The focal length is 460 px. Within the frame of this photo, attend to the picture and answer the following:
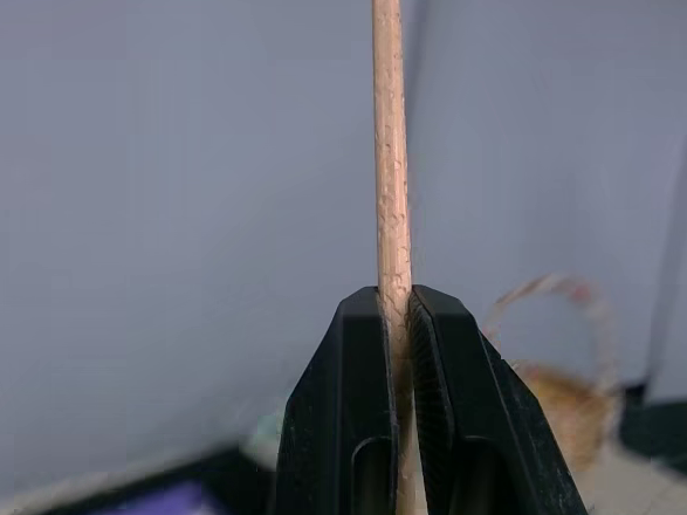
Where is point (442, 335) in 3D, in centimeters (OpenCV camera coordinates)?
(1.5, 1.2, 7.2)

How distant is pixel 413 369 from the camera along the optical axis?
0.269 ft

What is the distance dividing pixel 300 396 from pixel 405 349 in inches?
1.10

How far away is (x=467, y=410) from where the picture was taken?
6.1 centimetres

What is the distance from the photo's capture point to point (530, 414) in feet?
0.208

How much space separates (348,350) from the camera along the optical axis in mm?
68

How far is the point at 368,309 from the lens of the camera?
80 millimetres

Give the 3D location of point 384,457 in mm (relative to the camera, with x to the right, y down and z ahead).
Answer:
(5, 25, 57)

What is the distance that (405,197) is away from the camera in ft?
0.320

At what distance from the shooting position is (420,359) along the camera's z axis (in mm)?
77

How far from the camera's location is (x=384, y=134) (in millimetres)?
99

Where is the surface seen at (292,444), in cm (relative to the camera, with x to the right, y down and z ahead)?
(-0.7, 2.4, 6.0)

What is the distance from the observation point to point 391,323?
9.0 centimetres
